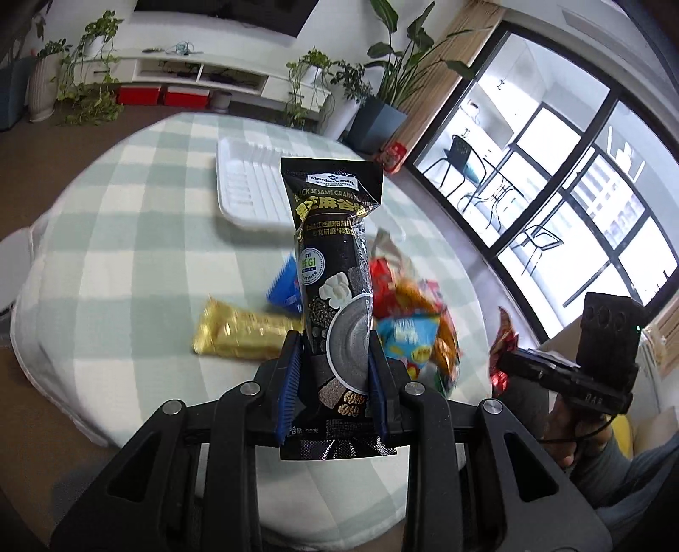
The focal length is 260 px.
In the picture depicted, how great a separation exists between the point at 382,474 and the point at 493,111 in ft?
13.024

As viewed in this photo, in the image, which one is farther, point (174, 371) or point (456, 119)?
point (456, 119)

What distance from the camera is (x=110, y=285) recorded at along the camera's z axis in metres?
0.171

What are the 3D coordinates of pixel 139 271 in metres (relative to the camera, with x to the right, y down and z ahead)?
(-0.177, -0.001, 0.196)

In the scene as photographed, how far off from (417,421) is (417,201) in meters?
2.494

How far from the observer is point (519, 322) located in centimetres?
191.1

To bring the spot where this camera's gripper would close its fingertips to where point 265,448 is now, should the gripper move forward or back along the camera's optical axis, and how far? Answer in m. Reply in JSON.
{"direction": "forward", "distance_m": 0.027}

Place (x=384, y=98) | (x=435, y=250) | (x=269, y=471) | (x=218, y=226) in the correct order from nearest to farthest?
(x=269, y=471)
(x=218, y=226)
(x=435, y=250)
(x=384, y=98)

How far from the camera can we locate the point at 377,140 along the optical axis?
2347 mm

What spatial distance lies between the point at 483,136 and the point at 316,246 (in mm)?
3858

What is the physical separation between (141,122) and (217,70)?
0.738m

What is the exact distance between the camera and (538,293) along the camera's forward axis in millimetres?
2533

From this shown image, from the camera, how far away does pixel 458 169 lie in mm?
2674

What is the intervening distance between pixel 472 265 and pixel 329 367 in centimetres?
231.6

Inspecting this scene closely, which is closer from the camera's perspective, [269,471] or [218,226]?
[269,471]

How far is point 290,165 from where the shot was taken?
0.130 m

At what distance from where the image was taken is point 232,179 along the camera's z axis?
0.343 metres

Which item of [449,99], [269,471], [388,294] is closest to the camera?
[269,471]

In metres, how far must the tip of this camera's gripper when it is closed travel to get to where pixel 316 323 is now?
0.033

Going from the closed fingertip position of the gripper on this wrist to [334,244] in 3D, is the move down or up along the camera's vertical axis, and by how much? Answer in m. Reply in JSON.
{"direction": "up", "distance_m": 0.046}

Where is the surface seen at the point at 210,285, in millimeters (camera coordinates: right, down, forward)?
(-113, 13, 228)

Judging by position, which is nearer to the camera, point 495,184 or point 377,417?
point 377,417

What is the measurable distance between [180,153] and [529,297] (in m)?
3.031

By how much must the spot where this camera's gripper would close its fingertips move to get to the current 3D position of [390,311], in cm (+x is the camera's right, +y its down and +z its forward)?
(5.0, -0.2, 8.5)

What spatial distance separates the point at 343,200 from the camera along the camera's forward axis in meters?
0.121

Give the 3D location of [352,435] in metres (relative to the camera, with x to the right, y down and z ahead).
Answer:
(0.008, 0.064, 0.088)

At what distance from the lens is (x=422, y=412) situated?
6.6cm
